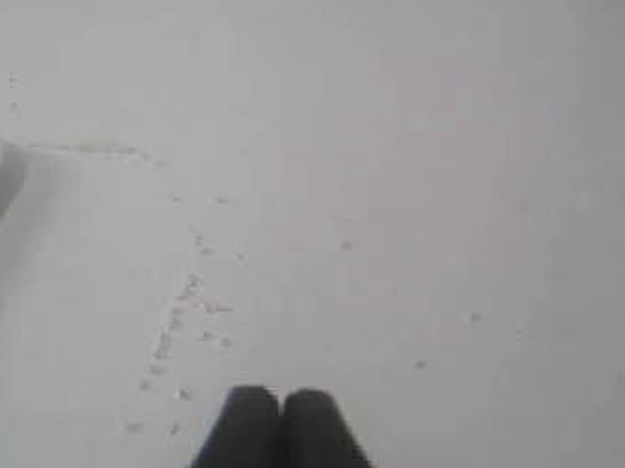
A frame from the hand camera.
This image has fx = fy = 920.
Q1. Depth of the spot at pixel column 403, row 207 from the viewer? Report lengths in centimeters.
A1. 42.4 centimeters

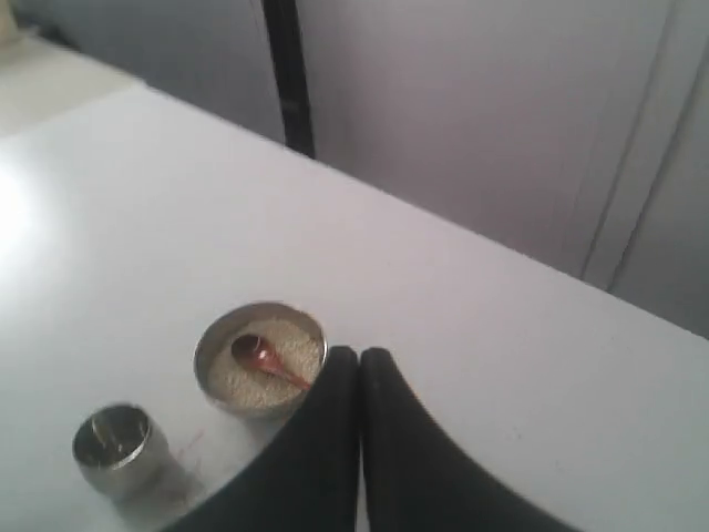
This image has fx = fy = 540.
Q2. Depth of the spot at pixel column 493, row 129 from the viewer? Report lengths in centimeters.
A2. 126.9 centimeters

